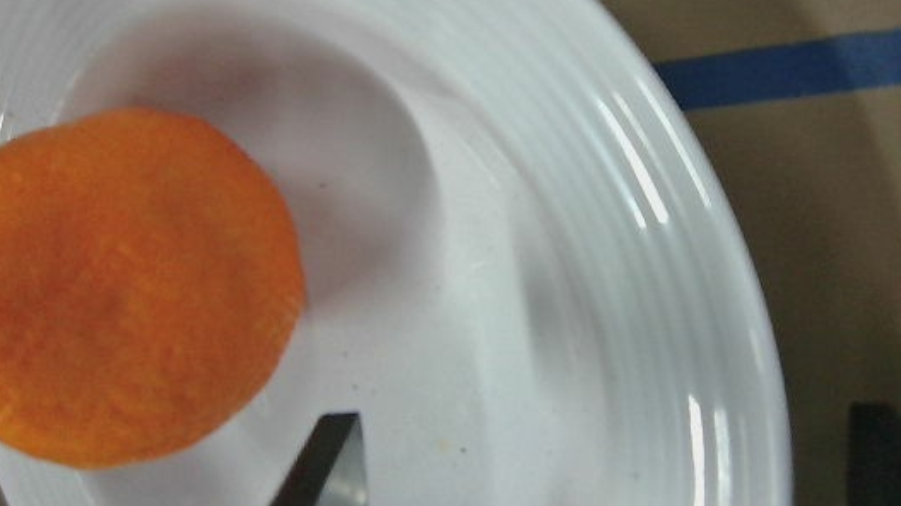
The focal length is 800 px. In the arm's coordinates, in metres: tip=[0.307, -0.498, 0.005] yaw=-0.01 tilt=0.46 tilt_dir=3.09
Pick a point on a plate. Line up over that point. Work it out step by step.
Plate: pixel (535, 317)
Going straight down, the gripper lands at: (600, 424)
Gap right in the picture ≈ -0.013 m
Gap up in the picture ≈ 0.022 m
Picture right, in the arm's axes = (cos(yaw), sin(yaw)) = (cos(-0.01), sin(-0.01)) = (1.000, -0.010)
Picture up, in the arm's axes = (-sin(yaw), cos(yaw)) = (0.010, 1.000)
Move = gap right · picture right + gap up · picture up = -0.013 · (1.000, -0.010) + 0.022 · (0.010, 1.000) = (-0.013, 0.022) m
Target = tip + move = (0.307, -0.498) + (-0.013, 0.022) = (0.294, -0.476) m
Length of the move = √((-0.013)² + 0.022²) = 0.026 m
Lined up to begin with (within 0.02 m)? 0.026 ≥ 0.02, so no
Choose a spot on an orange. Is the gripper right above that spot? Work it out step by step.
Orange: pixel (149, 274)
Going straight down, the gripper lands at: (600, 424)
Gap right in the picture ≈ -0.067 m
Gap up in the picture ≈ 0.036 m
Picture right, in the arm's axes = (cos(yaw), sin(yaw)) = (cos(-0.01), sin(-0.01)) = (1.000, -0.010)
Picture up, in the arm's axes = (-sin(yaw), cos(yaw)) = (0.010, 1.000)
Move = gap right · picture right + gap up · picture up = -0.067 · (1.000, -0.010) + 0.036 · (0.010, 1.000) = (-0.067, 0.037) m
Target = tip + move = (0.307, -0.498) + (-0.067, 0.037) = (0.240, -0.461) m
Length of the move = √((-0.067)² + 0.037²) = 0.077 m
Lined up (within 0.02 m)? 0.077 ≥ 0.02, so no
